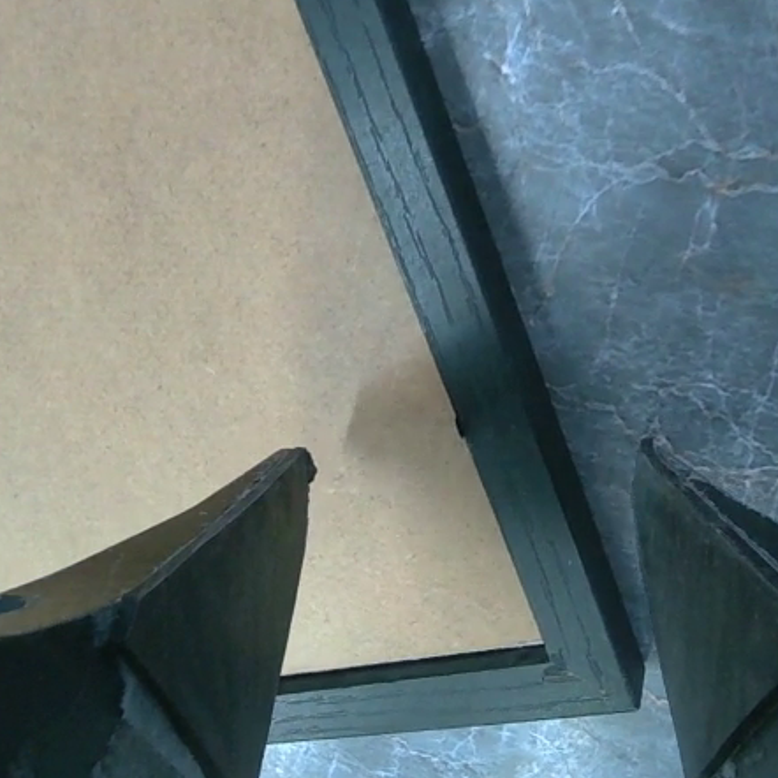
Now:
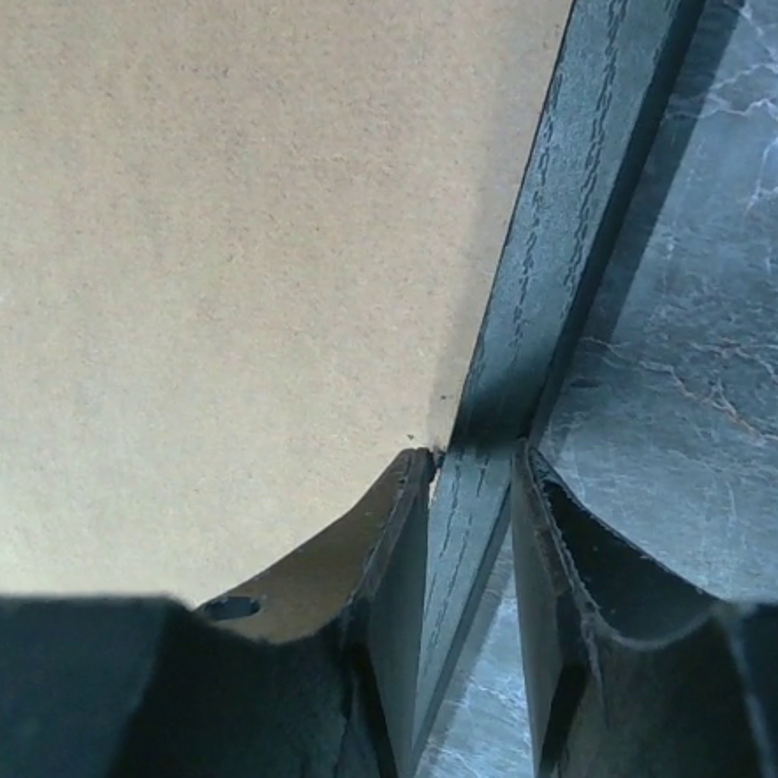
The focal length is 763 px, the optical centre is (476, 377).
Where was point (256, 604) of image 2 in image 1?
on the gripper
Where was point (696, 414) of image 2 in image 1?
[635, 450]
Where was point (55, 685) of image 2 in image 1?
on the gripper
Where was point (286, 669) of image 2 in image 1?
on the gripper
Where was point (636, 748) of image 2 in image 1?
on the gripper
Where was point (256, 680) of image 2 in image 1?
on the gripper
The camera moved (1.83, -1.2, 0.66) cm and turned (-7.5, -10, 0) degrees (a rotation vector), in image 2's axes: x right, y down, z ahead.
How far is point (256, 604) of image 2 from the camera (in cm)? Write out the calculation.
In image 1: it moves with the camera, so can't triangulate
Depth by eye: about 7.4 cm
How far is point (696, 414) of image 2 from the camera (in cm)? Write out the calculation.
In image 1: (635, 450)
Lens distortion: small
With the camera's turn undone = (635, 450) rotated by (7.5, 10, 0) degrees = (780, 351)
Parallax in x = 780 - 696 = 84 px
Pixels from centre = 780 - 476 = 304 px
Depth = (focal length * move right - pixels from centre * move ahead) / parallax = (763 * 1.83 - 304 * 0.66) / 84 = (1396.29 - 200.64) / 84 = 1195.65 / 84 = 14.2 cm
